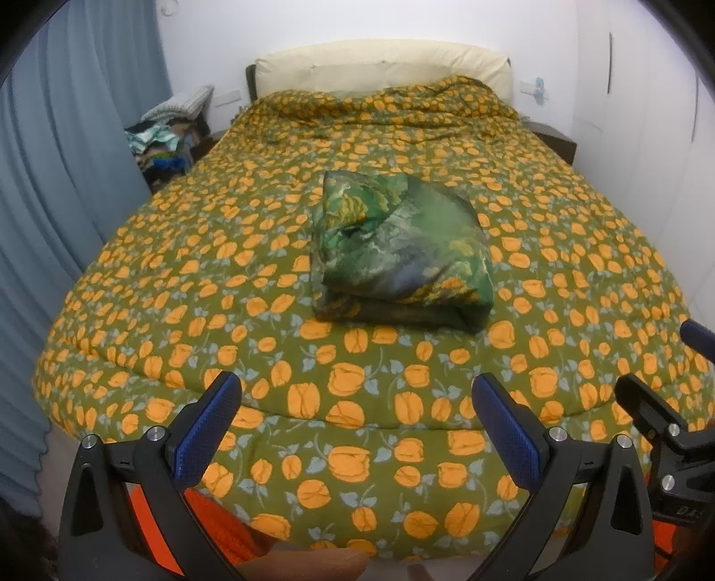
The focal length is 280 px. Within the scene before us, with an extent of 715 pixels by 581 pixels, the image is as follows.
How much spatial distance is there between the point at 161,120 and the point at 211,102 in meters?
0.48

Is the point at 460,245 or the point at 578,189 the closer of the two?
the point at 460,245

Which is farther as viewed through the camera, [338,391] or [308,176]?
[308,176]

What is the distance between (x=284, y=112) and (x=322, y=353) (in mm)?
1511

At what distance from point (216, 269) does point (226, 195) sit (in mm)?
403

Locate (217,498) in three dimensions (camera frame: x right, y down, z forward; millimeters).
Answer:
(-171, 253, 242)

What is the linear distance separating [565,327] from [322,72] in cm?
187.7

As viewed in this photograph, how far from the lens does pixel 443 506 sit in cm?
23.5

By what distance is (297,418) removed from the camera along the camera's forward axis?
0.34 metres

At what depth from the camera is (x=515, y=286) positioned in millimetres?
450

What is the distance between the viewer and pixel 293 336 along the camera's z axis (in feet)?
1.38

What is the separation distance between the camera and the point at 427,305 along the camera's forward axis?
0.40 m

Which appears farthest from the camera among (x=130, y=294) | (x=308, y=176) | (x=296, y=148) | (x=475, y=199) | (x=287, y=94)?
(x=287, y=94)

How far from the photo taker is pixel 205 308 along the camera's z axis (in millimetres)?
464

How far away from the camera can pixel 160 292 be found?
50.7 centimetres

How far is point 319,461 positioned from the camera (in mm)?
288

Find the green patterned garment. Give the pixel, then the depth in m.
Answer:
[398, 250], 0.384 m

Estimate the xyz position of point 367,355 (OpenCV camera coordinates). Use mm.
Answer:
(18, 86, 393)
